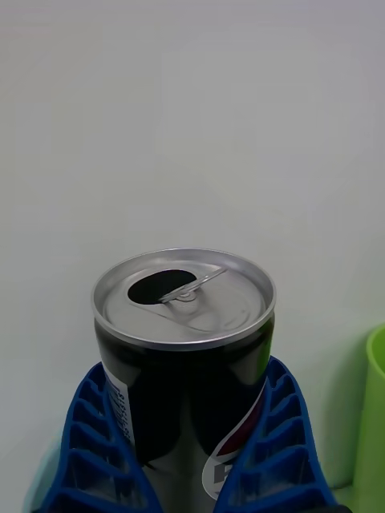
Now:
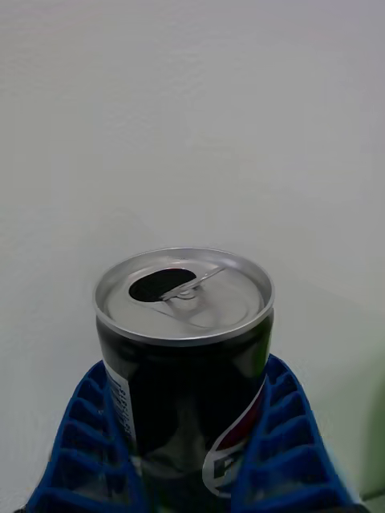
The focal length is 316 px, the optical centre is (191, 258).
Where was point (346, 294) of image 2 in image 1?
[299, 294]
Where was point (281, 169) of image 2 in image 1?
[241, 189]
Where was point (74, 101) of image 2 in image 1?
[81, 132]
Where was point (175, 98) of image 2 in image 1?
[158, 133]
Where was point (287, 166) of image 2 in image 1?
[246, 187]
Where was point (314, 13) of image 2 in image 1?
[262, 76]
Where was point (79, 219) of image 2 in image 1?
[78, 223]
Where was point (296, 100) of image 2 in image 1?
[251, 137]
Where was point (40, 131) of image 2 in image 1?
[52, 153]
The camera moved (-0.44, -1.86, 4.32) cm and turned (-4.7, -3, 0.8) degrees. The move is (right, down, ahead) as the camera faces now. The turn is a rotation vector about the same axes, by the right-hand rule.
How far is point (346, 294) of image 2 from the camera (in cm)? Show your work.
Same point in image 1: (299, 294)
Lens distortion: small
Without the rotation = (299, 294) rotated by (4.7, 3, -0.8) degrees = (317, 267)
Parallax in x = 317 - 346 = -29 px
Pixels from centre = 317 - 191 = 126 px
Depth = (focal length × move right - pixels from centre × move ahead) / parallax = (316 × (-0.44) - 126 × 4.32) / (-29) = (-139.04 - 544.32) / (-29) = -683.36 / (-29) = 23.6 cm
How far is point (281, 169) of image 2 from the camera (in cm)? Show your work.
Same point in image 1: (241, 189)
Lens distortion: small
Without the rotation = (241, 189) rotated by (4.7, 3, -0.8) degrees = (258, 160)
Parallax in x = 258 - 281 = -23 px
Pixels from centre = 258 - 191 = 67 px
Depth = (focal length × move right - pixels from centre × move ahead) / parallax = (316 × (-0.44) - 67 × 4.32) / (-23) = (-139.04 - 289.44) / (-23) = -428.48 / (-23) = 18.6 cm
